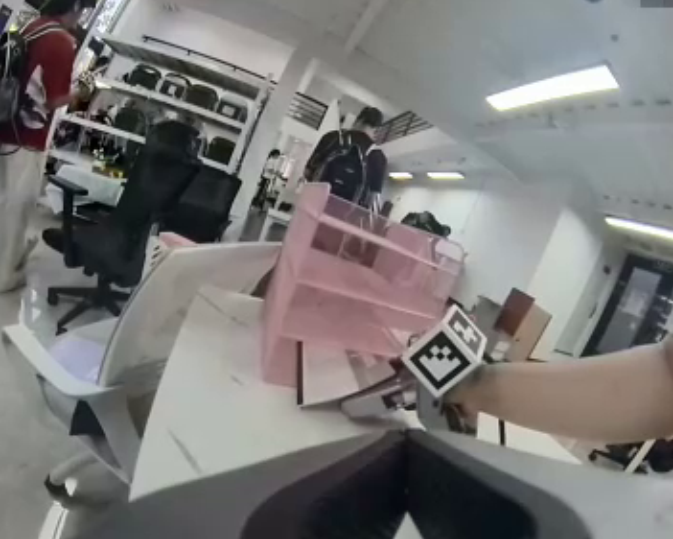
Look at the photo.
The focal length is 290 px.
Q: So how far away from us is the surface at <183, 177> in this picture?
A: 1.47m
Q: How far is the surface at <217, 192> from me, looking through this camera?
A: 2.20m
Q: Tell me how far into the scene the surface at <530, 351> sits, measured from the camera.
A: 3.46m
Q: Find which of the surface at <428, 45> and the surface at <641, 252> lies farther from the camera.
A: The surface at <641, 252>
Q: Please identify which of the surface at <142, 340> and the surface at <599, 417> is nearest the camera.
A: The surface at <599, 417>
